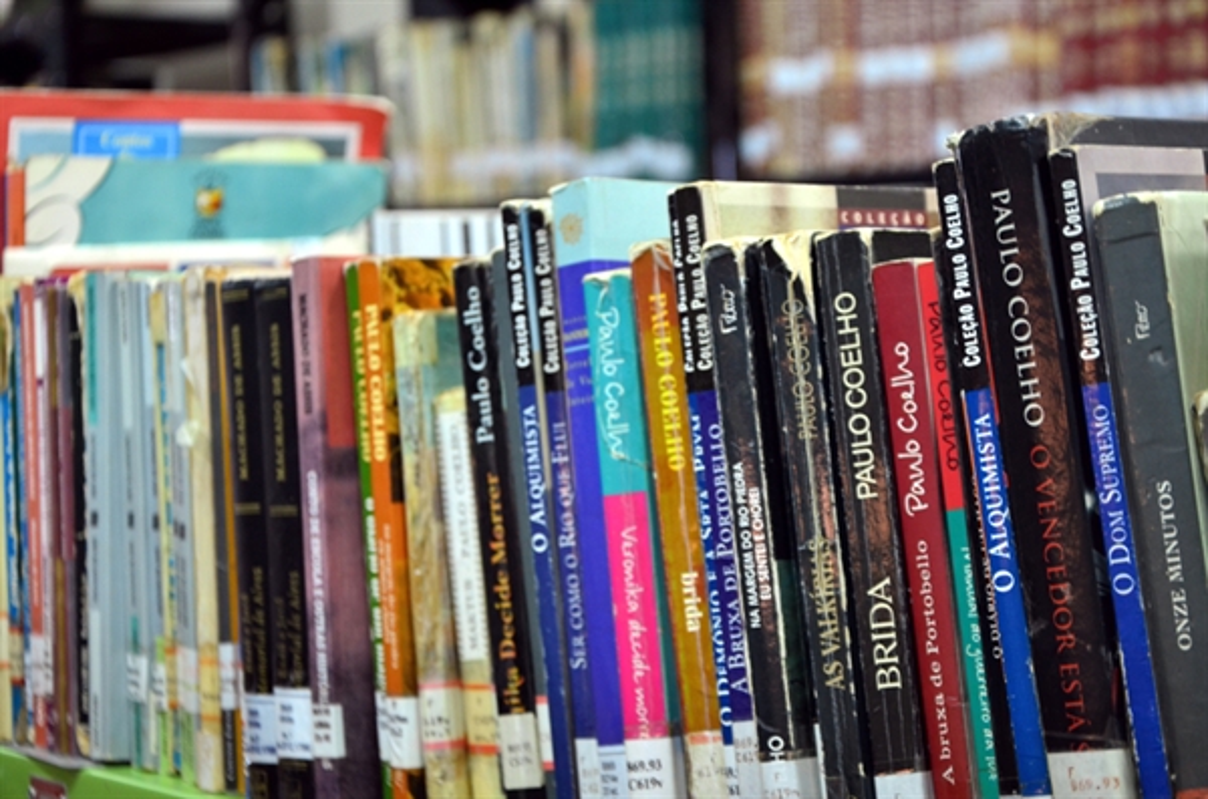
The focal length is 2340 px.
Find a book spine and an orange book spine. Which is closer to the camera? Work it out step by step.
Book spine: at (1043, 453), depth: about 76.5 cm
Orange book spine: at (677, 516), depth: about 87.5 cm
Depths: 76.5 < 87.5
Answer: book spine
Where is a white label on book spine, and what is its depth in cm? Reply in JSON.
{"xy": [520, 751], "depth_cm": 93.4}
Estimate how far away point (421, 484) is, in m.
0.968
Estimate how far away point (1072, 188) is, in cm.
76.2
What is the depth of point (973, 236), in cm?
77.9
